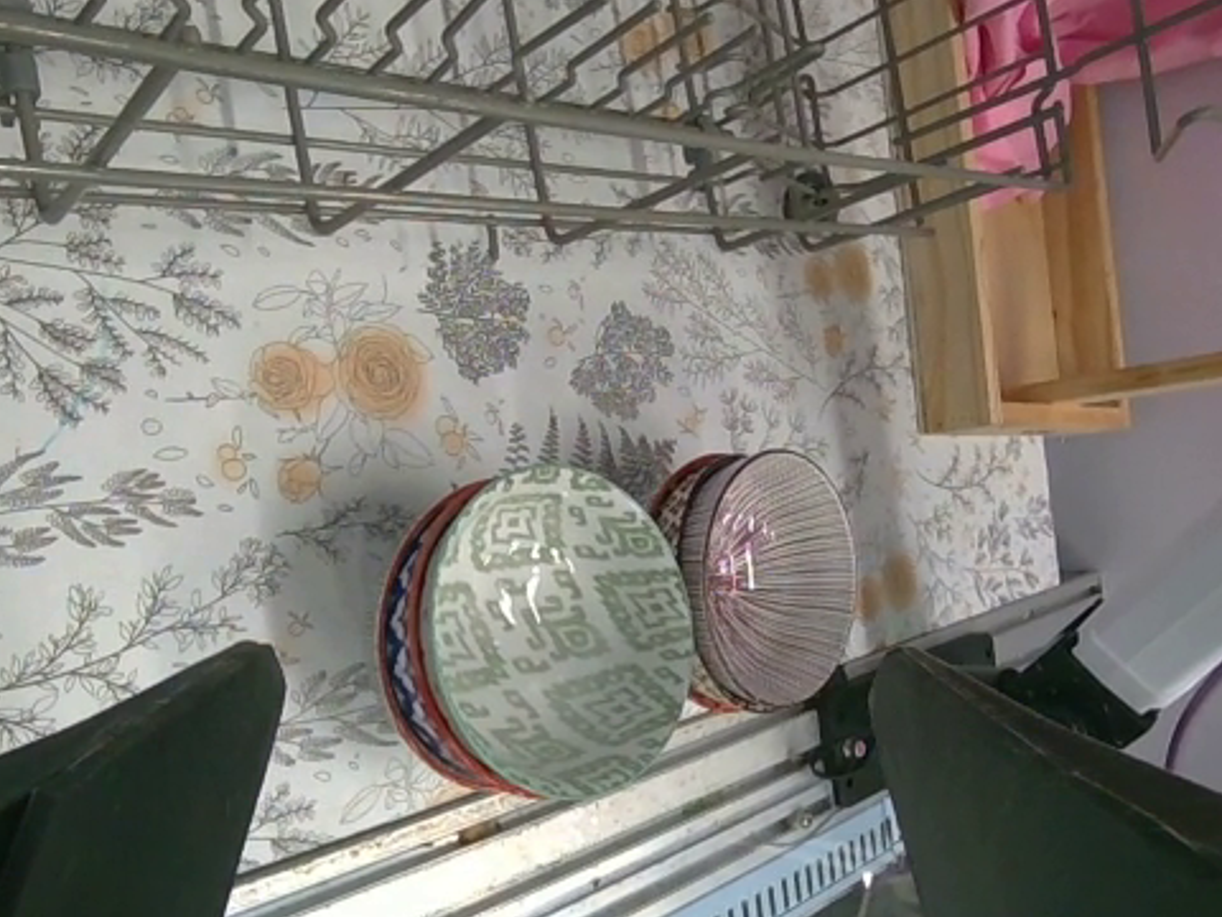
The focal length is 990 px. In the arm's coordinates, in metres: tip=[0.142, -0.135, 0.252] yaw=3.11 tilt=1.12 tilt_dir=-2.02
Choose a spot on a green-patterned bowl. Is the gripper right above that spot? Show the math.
Green-patterned bowl: pixel (553, 615)
Going straight down, the gripper lands at: (114, 632)
Error right in the picture ≈ 0.155 m
Error up in the picture ≈ 0.007 m
Picture right, in the arm's axes = (cos(yaw), sin(yaw)) = (cos(3.11), sin(3.11)) = (-1.000, 0.032)
Picture up, in the arm's axes = (-sin(yaw), cos(yaw)) = (-0.032, -1.000)
Move = error right · picture right + error up · picture up = 0.155 · (-1.000, 0.032) + 0.007 · (-0.032, -1.000) = (-0.155, -0.002) m
Goal = tip + move = (0.142, -0.135) + (-0.155, -0.002) = (-0.013, -0.137) m
Length of the move = √((-0.155)² + (-0.002)²) = 0.155 m
Lined up (within 0.02 m)? 0.155 ≥ 0.02, so no
